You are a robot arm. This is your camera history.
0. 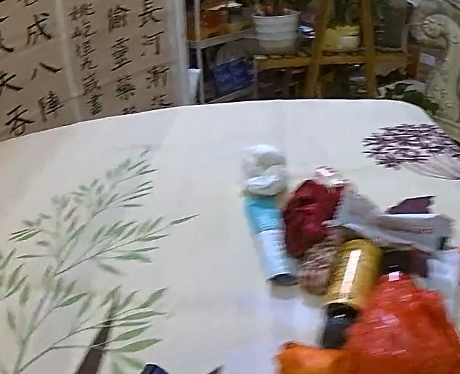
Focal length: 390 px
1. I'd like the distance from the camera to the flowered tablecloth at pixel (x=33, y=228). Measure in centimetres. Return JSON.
{"answer_cm": 32.0}
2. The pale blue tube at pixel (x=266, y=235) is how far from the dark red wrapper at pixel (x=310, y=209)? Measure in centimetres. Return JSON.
{"answer_cm": 3.4}
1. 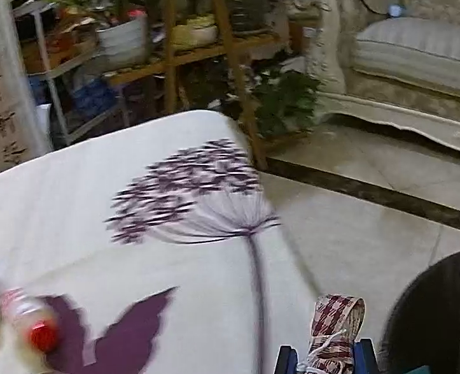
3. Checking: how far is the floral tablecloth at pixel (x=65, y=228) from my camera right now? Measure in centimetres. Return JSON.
{"answer_cm": 26.6}
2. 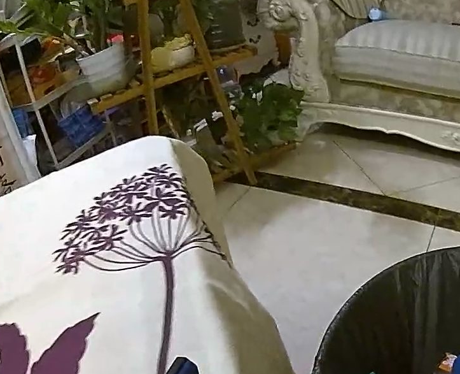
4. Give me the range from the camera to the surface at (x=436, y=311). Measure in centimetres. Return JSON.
{"answer_cm": 27.7}
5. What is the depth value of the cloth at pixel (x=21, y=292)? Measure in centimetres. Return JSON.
{"answer_cm": 24.4}
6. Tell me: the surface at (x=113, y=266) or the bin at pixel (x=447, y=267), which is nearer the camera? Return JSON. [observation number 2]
{"answer": "surface at (x=113, y=266)"}
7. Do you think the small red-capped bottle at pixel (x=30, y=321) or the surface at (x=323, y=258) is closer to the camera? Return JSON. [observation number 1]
{"answer": "small red-capped bottle at pixel (x=30, y=321)"}
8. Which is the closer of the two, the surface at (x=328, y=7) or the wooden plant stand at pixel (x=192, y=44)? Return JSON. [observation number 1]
{"answer": "wooden plant stand at pixel (x=192, y=44)"}
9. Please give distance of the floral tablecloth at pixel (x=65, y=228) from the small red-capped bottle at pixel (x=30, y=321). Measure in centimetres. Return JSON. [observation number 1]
{"answer_cm": 10.1}
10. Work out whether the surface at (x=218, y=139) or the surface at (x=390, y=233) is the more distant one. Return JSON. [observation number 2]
{"answer": "surface at (x=218, y=139)"}
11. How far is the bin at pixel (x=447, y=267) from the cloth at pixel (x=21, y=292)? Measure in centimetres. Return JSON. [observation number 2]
{"answer_cm": 33.6}
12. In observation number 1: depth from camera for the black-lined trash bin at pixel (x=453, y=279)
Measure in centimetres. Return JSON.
{"answer_cm": 27.8}
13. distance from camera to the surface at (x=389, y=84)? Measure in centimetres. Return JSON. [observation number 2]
{"answer_cm": 130.1}
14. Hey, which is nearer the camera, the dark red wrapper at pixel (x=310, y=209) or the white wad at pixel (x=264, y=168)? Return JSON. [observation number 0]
{"answer": "dark red wrapper"}
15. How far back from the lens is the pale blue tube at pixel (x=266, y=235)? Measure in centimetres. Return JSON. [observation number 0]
{"answer_cm": 25.7}
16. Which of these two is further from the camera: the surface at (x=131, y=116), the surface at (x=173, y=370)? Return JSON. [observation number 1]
{"answer": "surface at (x=131, y=116)"}
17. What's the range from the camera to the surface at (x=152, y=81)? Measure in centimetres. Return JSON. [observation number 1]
{"answer_cm": 136.8}
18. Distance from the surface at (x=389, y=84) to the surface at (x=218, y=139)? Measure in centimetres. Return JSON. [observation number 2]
{"answer_cm": 64.1}
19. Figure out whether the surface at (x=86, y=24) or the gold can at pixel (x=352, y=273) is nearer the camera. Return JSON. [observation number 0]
{"answer": "gold can at pixel (x=352, y=273)"}
